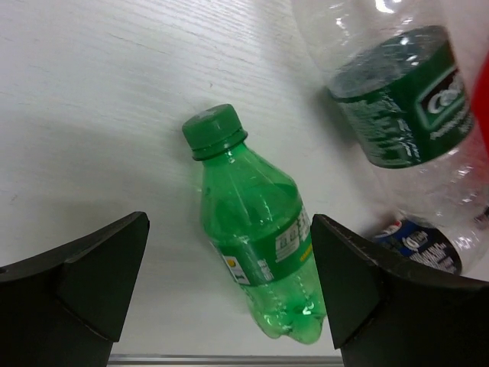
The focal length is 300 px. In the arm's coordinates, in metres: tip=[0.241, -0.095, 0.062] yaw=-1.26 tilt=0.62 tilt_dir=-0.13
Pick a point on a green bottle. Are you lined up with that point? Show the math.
Green bottle: pixel (256, 230)
Spot straight below the gripper: (225, 216)
Offset right in the picture: about 0.014 m
Offset up in the picture: about -0.006 m
Picture right, in the arm's axes = (cos(yaw), sin(yaw)) = (cos(-1.26), sin(-1.26)) = (0.306, -0.952)
Picture up, in the arm's axes = (-sin(yaw), cos(yaw)) = (0.952, 0.306)
Move = offset right * picture right + offset up * picture up = 0.014 * (0.306, -0.952) + (-0.006) * (0.952, 0.306) = (-0.001, -0.015) m
New position = tip + move = (0.241, -0.095) + (-0.001, -0.015) = (0.240, -0.110) m
Distance to move = sqrt((-0.001)^2 + (-0.015)^2) = 0.015 m
Lined up (within 0.02 m)? 0.015 < 0.02, so yes
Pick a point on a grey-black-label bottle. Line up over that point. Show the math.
Grey-black-label bottle: pixel (416, 241)
Spot straight below the gripper: (225, 216)
Offset right in the picture: about 0.143 m
Offset up in the picture: about -0.043 m
Picture right, in the arm's axes = (cos(yaw), sin(yaw)) = (cos(-1.26), sin(-1.26)) = (0.306, -0.952)
Picture up, in the arm's axes = (-sin(yaw), cos(yaw)) = (0.952, 0.306)
Move = offset right * picture right + offset up * picture up = 0.143 * (0.306, -0.952) + (-0.043) * (0.952, 0.306) = (0.003, -0.149) m
New position = tip + move = (0.241, -0.095) + (0.003, -0.149) = (0.244, -0.244) m
Distance to move = sqrt(0.003^2 + (-0.149)^2) = 0.149 m
Lined up to begin with (within 0.02 m)? 0.149 >= 0.02, so no
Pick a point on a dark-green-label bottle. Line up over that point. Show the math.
Dark-green-label bottle: pixel (405, 100)
Spot straight below the gripper: (225, 216)
Offset right in the picture: about 0.092 m
Offset up in the picture: about 0.057 m
Picture right, in the arm's axes = (cos(yaw), sin(yaw)) = (cos(-1.26), sin(-1.26)) = (0.306, -0.952)
Picture up, in the arm's axes = (-sin(yaw), cos(yaw)) = (0.952, 0.306)
Move = offset right * picture right + offset up * picture up = 0.092 * (0.306, -0.952) + 0.057 * (0.952, 0.306) = (0.082, -0.070) m
New position = tip + move = (0.241, -0.095) + (0.082, -0.070) = (0.323, -0.165) m
Distance to move = sqrt(0.082^2 + (-0.070)^2) = 0.108 m
Lined up to begin with (within 0.02 m)? 0.108 >= 0.02, so no
